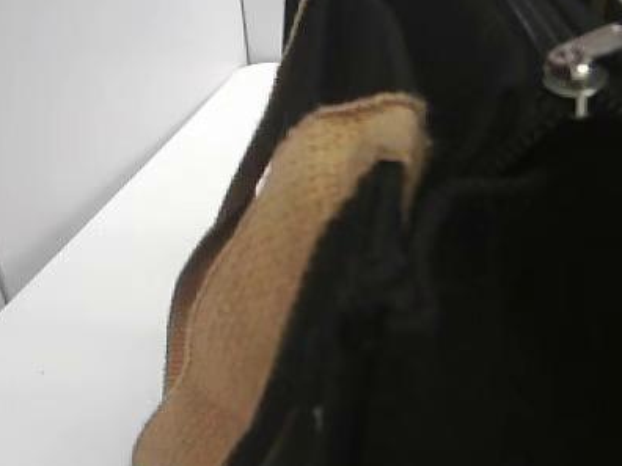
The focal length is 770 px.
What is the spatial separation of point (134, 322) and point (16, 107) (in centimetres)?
10.6

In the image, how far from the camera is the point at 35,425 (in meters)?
0.252

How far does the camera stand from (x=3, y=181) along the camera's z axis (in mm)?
326

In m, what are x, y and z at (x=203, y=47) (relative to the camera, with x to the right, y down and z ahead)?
(-0.067, -0.116, 0.491)

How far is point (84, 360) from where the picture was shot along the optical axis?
0.280 metres

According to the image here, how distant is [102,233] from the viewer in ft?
1.158

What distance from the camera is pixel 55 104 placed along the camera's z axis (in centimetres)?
35.3

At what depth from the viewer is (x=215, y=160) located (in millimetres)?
414

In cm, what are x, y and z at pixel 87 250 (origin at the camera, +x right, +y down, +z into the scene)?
(-9.8, 0.8, 34.2)

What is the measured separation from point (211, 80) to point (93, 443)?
1.011 feet

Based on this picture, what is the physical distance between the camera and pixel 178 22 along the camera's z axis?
1.497ft

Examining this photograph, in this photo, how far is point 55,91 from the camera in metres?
0.352

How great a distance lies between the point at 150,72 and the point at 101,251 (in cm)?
13.1

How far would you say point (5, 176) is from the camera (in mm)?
325

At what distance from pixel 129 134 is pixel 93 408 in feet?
0.635

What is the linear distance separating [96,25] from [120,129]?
0.054 metres

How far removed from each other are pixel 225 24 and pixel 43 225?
0.225 meters

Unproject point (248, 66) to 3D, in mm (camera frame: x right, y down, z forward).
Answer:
(-42, -113, 534)
